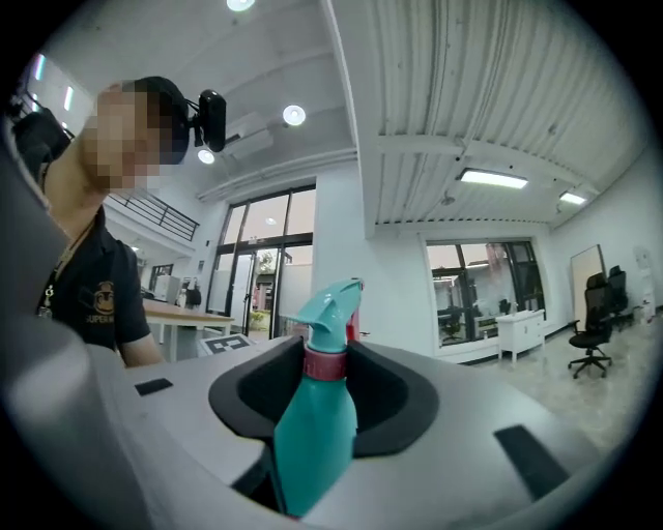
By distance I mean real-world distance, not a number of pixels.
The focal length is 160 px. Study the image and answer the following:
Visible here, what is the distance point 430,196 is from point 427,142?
1.10 metres

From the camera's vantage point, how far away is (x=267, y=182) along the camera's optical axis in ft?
13.07

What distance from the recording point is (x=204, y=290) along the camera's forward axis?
396.1cm

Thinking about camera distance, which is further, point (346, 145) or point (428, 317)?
point (346, 145)

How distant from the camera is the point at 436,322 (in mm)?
2401

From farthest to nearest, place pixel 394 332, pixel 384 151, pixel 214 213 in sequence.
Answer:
pixel 214 213 → pixel 394 332 → pixel 384 151

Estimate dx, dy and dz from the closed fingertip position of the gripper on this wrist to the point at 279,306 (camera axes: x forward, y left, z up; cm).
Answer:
(333.3, 111.4, -98.3)

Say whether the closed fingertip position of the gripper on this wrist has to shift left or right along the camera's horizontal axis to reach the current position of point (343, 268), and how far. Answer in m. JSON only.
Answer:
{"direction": "right", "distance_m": 0.308}

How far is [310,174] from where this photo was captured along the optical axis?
370.6 cm

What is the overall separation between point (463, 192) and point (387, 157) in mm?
1445

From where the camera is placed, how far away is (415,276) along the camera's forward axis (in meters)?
2.70

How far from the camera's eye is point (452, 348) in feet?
6.99

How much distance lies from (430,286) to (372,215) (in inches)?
66.11

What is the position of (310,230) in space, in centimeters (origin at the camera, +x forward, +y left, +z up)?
(369.0, 42.4, 76.1)

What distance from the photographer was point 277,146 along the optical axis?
3.48 m

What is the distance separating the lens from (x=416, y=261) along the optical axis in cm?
275.3

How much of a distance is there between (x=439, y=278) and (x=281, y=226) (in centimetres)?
387.7

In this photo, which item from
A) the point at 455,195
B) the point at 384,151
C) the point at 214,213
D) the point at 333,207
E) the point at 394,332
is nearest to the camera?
the point at 384,151

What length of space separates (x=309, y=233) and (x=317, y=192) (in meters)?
1.02

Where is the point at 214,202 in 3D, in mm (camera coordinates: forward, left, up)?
(4667, 4017, 2125)

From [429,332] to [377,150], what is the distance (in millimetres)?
2972

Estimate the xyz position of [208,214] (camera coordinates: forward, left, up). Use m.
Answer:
(4.581, 4.166, 1.654)

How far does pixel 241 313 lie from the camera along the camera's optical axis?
369.0 centimetres

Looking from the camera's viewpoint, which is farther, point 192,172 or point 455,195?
point 192,172

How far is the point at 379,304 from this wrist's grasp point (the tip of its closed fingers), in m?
2.88

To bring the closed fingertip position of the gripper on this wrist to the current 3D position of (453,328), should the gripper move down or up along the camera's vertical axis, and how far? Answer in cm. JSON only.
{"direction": "down", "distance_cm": 124.7}

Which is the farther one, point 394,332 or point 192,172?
point 192,172
